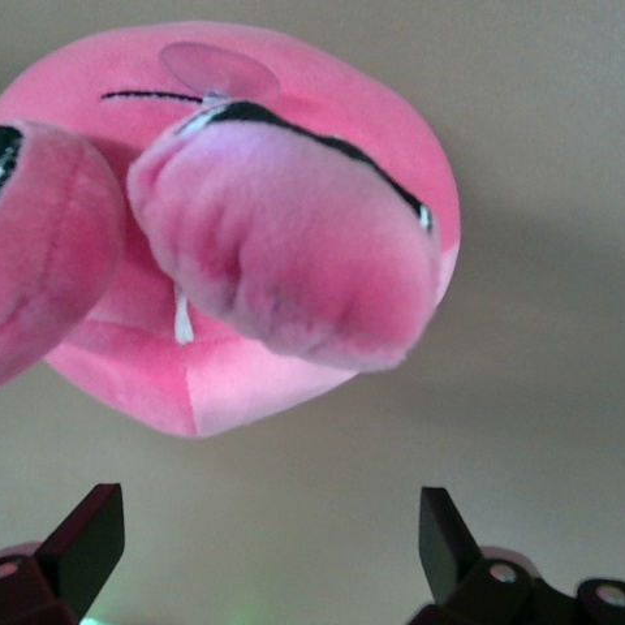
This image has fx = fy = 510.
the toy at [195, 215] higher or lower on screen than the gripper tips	higher
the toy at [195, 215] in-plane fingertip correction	left by 0.8cm; up by 8.5cm
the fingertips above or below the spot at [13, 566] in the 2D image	above
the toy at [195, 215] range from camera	7.8cm
